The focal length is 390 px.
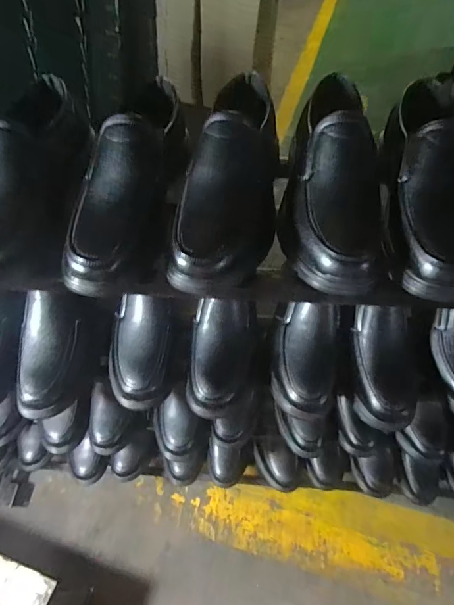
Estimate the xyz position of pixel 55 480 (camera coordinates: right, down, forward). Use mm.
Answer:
(-536, 557, 1212)

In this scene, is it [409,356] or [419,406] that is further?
[419,406]

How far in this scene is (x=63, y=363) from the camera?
54.8 cm

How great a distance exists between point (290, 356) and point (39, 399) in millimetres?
344

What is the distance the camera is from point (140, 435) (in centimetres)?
92.0

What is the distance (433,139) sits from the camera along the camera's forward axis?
37.9 centimetres

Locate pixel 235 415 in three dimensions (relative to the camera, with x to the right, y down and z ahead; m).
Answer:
(0.015, 0.208, 0.712)

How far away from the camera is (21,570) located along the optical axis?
789 mm

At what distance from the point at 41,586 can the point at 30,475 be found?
1.686 feet

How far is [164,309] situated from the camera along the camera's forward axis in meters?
0.559

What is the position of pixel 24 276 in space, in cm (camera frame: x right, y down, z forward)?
(-20.7, -2.7, 39.5)

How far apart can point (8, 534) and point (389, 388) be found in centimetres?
118.8

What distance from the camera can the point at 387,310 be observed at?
540 millimetres

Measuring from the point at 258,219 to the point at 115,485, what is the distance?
1109mm

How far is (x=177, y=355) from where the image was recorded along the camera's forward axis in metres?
0.561

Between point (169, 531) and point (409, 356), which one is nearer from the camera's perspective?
point (409, 356)

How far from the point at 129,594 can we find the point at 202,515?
27.6 centimetres

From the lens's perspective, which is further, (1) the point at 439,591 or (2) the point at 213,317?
(1) the point at 439,591

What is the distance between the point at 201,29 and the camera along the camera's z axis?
7.159 feet

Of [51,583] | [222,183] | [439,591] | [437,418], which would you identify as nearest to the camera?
[222,183]

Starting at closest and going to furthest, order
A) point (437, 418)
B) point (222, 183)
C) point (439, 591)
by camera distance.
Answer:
point (222, 183) < point (437, 418) < point (439, 591)

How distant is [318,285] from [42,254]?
0.945 feet

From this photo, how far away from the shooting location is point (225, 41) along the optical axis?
83.21 inches
